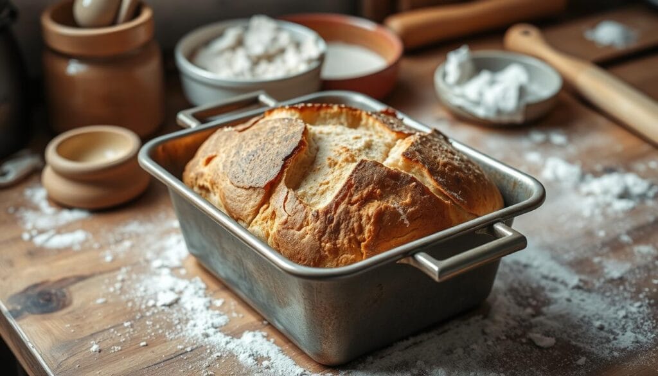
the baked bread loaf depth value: 0.702 metres
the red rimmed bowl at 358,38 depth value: 1.017 metres
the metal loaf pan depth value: 0.665 metres
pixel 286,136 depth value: 0.725 metres
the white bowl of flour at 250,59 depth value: 0.936 metres
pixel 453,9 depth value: 1.073 metres
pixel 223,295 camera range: 0.758 metres
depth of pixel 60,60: 0.877 metres
